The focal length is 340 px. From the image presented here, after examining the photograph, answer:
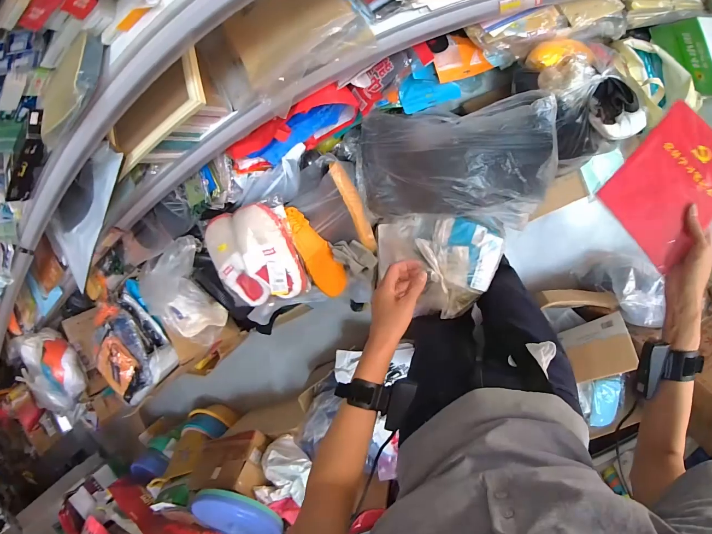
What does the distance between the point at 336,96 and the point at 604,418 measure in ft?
3.477

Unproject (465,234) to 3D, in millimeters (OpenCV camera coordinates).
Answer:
(259, -78, 768)

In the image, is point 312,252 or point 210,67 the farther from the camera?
point 312,252

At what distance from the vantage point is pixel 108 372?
2.580 ft

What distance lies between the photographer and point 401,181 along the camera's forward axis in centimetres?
78.9

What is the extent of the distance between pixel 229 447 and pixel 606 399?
1352mm

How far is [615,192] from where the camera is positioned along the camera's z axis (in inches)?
12.58

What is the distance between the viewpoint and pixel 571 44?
0.553 metres

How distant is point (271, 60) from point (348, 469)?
1.841ft

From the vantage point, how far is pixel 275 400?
1484 mm

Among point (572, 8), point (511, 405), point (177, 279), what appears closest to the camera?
point (511, 405)

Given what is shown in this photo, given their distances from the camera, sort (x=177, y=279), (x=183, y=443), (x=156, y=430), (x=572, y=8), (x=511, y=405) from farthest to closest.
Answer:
(x=156, y=430) → (x=183, y=443) → (x=177, y=279) → (x=572, y=8) → (x=511, y=405)

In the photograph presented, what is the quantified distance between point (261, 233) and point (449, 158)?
0.457 meters

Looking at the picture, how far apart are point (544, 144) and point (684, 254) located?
1.263 ft

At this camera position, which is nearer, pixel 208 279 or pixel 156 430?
pixel 208 279

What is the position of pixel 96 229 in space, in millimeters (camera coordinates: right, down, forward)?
(-494, -67, 490)

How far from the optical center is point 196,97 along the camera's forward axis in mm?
393

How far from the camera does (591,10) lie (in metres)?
0.468

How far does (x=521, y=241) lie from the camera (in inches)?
46.60

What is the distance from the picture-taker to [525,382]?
431 mm

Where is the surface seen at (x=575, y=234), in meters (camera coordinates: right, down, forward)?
(0.843, -0.125, 1.096)

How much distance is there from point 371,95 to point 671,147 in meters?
0.596

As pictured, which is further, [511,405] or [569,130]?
[569,130]
